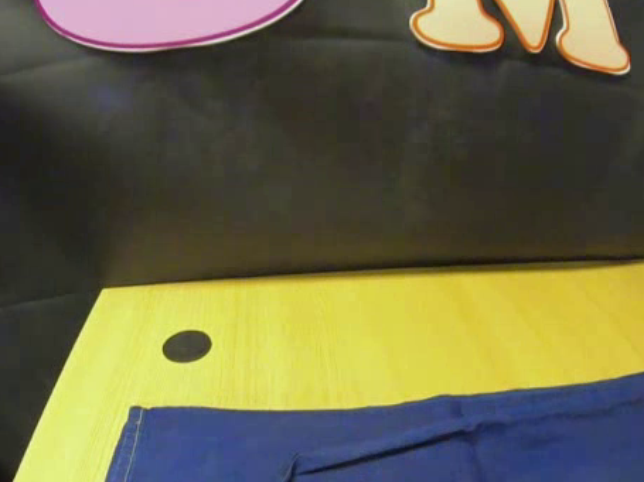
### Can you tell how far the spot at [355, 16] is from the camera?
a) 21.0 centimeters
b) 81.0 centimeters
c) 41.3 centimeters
c)

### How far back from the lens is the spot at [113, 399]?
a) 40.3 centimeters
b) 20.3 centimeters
a)

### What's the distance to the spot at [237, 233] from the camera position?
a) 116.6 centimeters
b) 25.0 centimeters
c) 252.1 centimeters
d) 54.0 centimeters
d)

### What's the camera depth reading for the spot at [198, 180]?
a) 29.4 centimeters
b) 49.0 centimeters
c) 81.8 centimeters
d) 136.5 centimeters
b)

